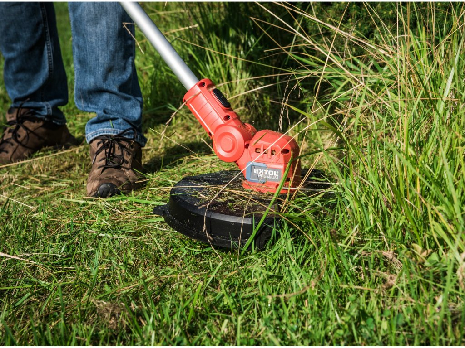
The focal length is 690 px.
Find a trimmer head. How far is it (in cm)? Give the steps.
Location: (226, 209)
Endpoints: (153, 212), (326, 187)
Size in pixels = √((326 − 153)² + (212 − 187)²) = 175 px
Physical size ≈ 30.8 cm
Distance from the camera = focal length × physical size / size in pixels = 690 × 30.8 / 175 = 121.4 cm
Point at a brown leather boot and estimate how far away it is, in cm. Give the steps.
Location: (114, 166)
Endpoints: (104, 197), (126, 129)
Size in pixels = √((126 − 104)² + (197 − 129)²) = 71 px
Physical size ≈ 15.6 cm
Distance from the camera = focal length × physical size / size in pixels = 690 × 15.6 / 71 = 151.6 cm
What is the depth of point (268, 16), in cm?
180.3
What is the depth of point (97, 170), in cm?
150.1
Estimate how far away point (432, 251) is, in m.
1.113
